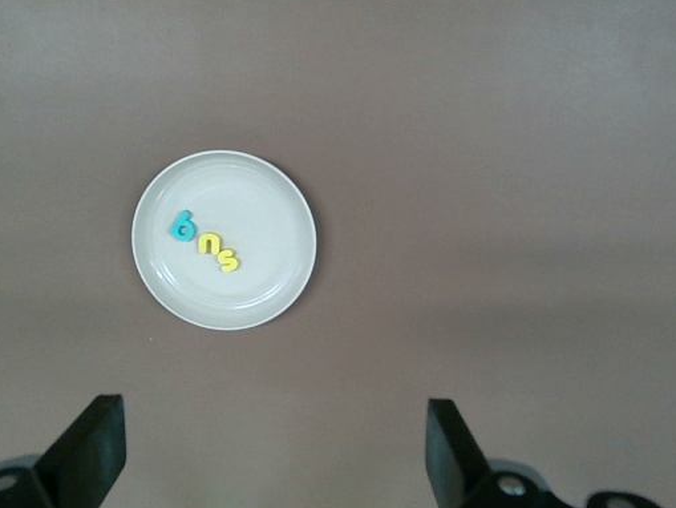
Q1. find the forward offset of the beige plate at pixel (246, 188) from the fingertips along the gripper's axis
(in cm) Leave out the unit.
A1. 40.6

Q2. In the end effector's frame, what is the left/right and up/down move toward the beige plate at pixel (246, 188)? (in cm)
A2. left: 5.9, up: 5.1

